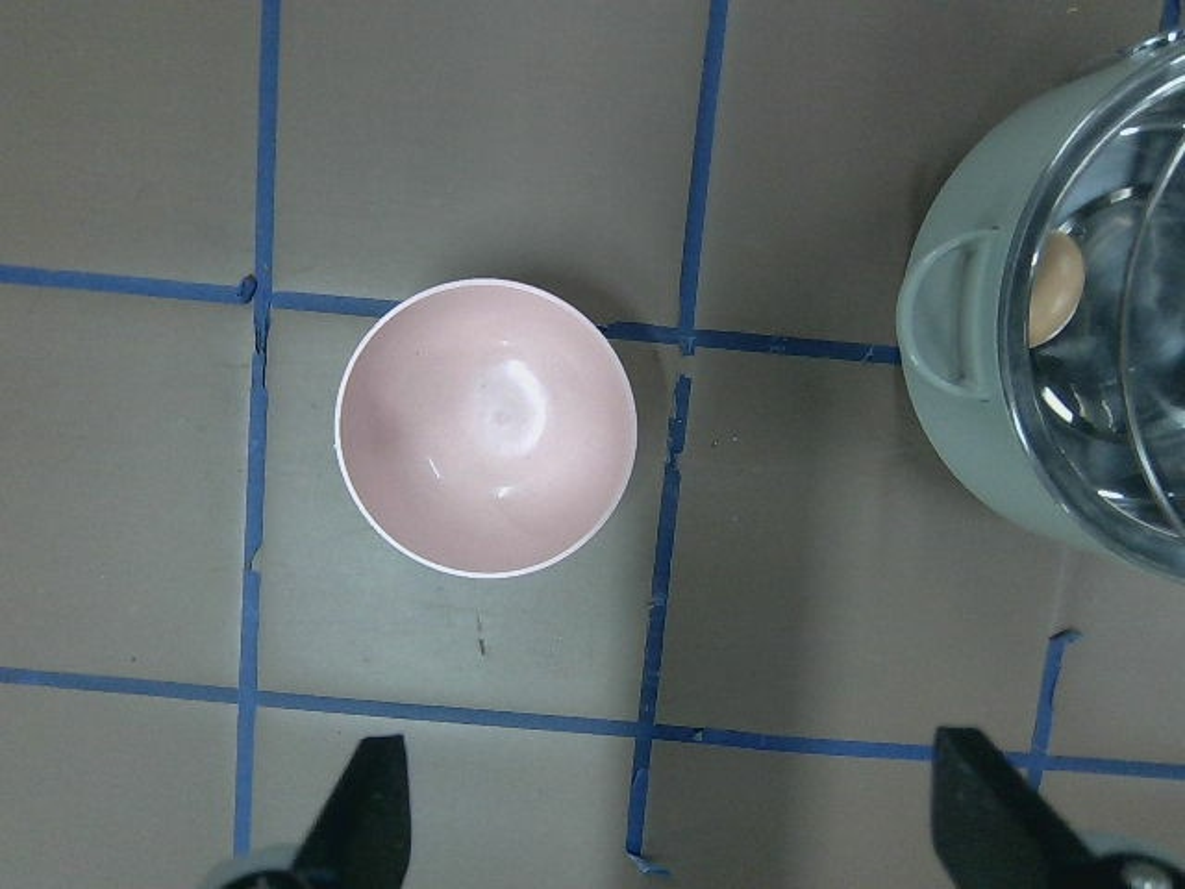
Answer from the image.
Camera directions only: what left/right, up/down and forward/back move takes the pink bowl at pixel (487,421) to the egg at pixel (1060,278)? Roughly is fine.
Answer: Right by 28 centimetres, up by 7 centimetres, back by 7 centimetres.
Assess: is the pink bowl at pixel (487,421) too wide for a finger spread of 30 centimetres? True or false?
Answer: False.
